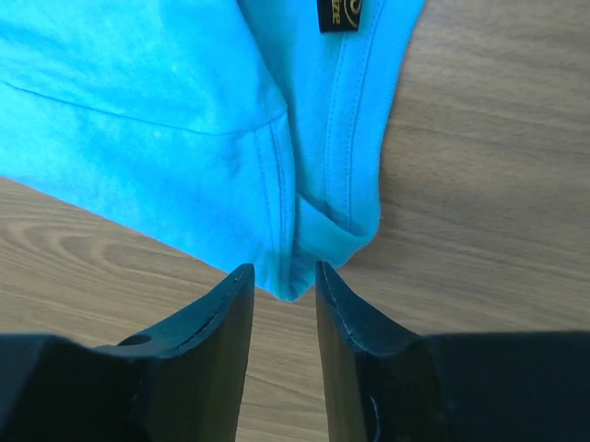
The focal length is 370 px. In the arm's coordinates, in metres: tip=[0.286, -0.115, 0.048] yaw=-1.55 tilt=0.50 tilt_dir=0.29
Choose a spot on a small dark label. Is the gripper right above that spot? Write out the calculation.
Small dark label: pixel (338, 14)
Going straight down, the gripper lands at: (289, 254)
Error right in the picture ≈ 0.019 m
Error up in the picture ≈ 0.093 m
Picture right, in the arm's axes = (cos(yaw), sin(yaw)) = (cos(-1.55), sin(-1.55)) = (0.021, -1.000)
Picture up, in the arm's axes = (-sin(yaw), cos(yaw)) = (1.000, 0.021)
Move = error right * picture right + error up * picture up = 0.019 * (0.021, -1.000) + 0.093 * (1.000, 0.021) = (0.093, -0.017) m
New position = tip + move = (0.286, -0.115) + (0.093, -0.017) = (0.379, -0.132) m
Distance to move = sqrt(0.093^2 + (-0.017)^2) = 0.095 m
Lined up (within 0.02 m)? 0.095 >= 0.02, so no
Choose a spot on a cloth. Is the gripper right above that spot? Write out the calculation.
Cloth: pixel (216, 126)
Going straight down, the gripper lands at: (289, 254)
Error right in the picture ≈ -0.030 m
Error up in the picture ≈ 0.055 m
Picture right, in the arm's axes = (cos(yaw), sin(yaw)) = (cos(-1.55), sin(-1.55)) = (0.021, -1.000)
Picture up, in the arm's axes = (-sin(yaw), cos(yaw)) = (1.000, 0.021)
Move = error right * picture right + error up * picture up = -0.030 * (0.021, -1.000) + 0.055 * (1.000, 0.021) = (0.054, 0.031) m
New position = tip + move = (0.286, -0.115) + (0.054, 0.031) = (0.340, -0.084) m
Distance to move = sqrt(0.054^2 + 0.031^2) = 0.062 m
Lined up (within 0.02 m)? 0.062 >= 0.02, so no
